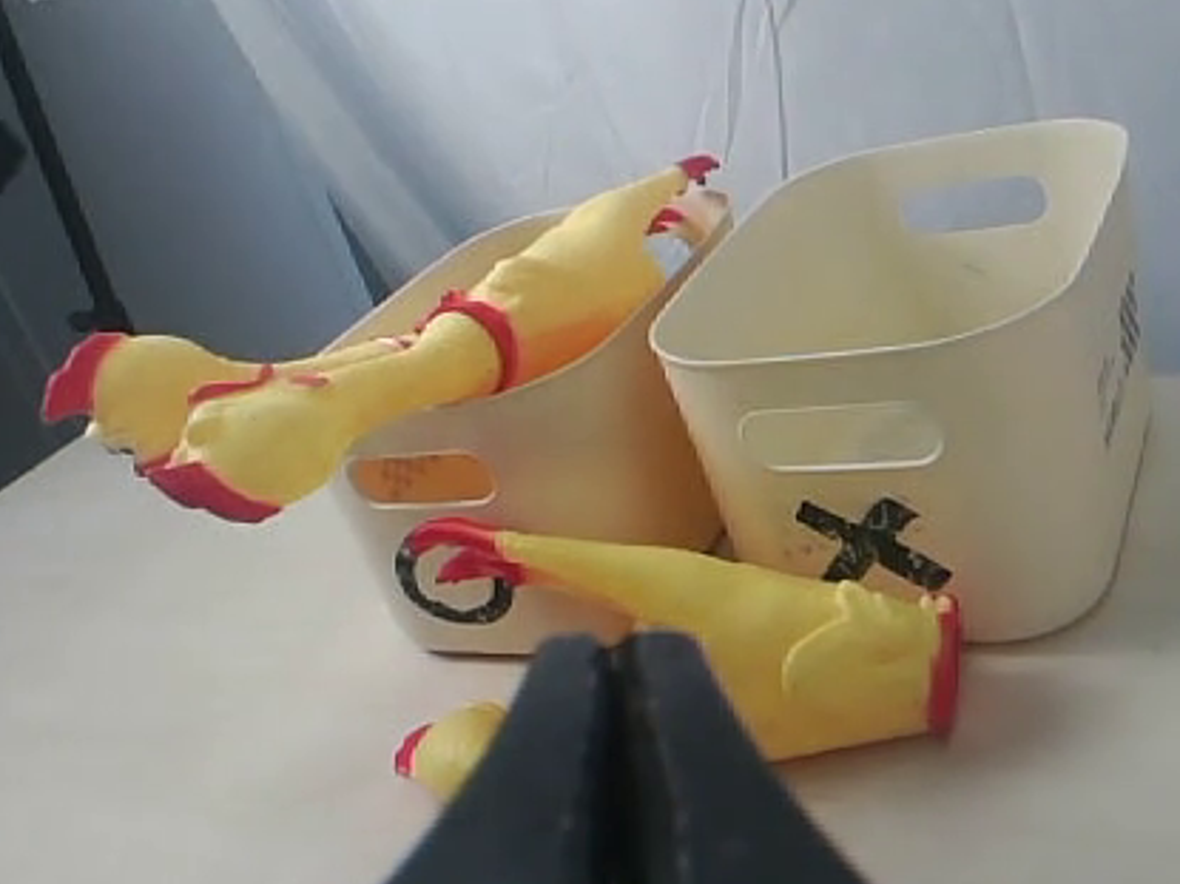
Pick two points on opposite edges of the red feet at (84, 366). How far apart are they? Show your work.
True size ≈ 4.0 cm
Endpoints: (55, 423), (102, 332)
Size in the image = √((102 − 55)² + (423 − 332)²) = 102 px
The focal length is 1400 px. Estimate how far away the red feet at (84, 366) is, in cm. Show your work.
Depth = focal length × true size ÷ size in the image = 1400 × 4.0 ÷ 102 = 54.9 cm
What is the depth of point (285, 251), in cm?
136.2
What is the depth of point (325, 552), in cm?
82.7
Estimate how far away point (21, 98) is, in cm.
118.3
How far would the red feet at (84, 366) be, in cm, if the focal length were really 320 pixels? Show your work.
Depth = focal length × true size ÷ size in the image = 320 × 4.0 ÷ 102 = 12.5 cm
